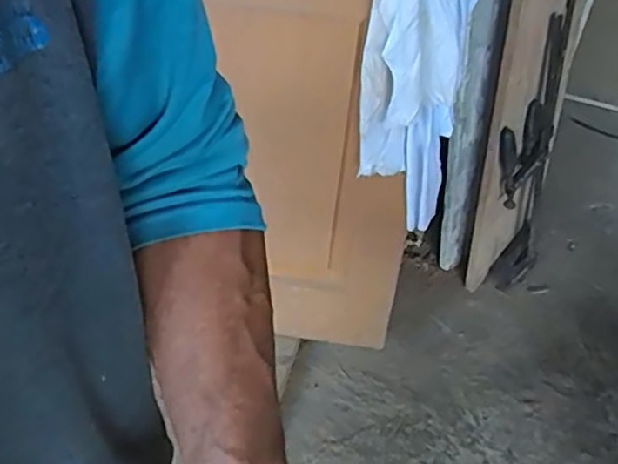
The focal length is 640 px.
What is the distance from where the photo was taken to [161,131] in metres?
0.313

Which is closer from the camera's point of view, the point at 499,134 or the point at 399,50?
the point at 399,50

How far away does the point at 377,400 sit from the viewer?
1.424m

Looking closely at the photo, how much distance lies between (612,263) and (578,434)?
1.986ft

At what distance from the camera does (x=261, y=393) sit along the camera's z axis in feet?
1.103

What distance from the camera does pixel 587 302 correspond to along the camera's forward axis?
1.644 meters

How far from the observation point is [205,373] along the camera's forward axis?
33.3cm

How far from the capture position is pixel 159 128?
0.310m

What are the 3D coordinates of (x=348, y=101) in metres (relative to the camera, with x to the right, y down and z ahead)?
(0.071, -0.231, 1.121)

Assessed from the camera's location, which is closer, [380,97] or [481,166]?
[380,97]

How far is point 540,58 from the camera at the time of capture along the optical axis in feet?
4.471

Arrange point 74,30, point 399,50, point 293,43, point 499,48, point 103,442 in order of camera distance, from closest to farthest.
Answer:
1. point 74,30
2. point 103,442
3. point 399,50
4. point 293,43
5. point 499,48

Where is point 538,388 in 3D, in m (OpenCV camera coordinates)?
(0.532, 0.360, 1.485)

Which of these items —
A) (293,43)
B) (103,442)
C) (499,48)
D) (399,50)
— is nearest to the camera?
(103,442)

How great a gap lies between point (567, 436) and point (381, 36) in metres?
0.973

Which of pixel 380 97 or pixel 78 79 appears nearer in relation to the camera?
pixel 78 79

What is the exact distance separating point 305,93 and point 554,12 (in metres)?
0.574

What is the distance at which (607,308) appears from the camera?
63.42 inches

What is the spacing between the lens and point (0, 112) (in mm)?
206

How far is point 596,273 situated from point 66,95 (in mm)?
1851

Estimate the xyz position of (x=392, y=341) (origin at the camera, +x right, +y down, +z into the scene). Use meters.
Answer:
(0.202, 0.259, 1.533)

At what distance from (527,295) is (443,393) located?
433 mm

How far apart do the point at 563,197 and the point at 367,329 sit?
84.8 cm
